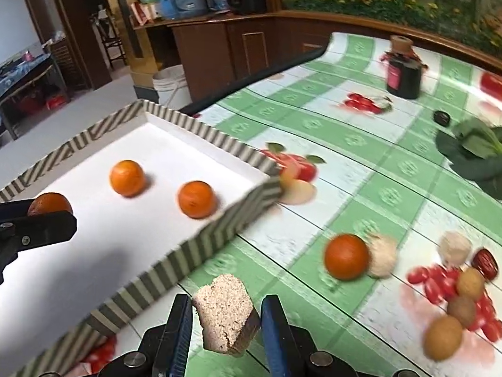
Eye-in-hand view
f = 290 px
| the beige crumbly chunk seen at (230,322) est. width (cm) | 2.2 |
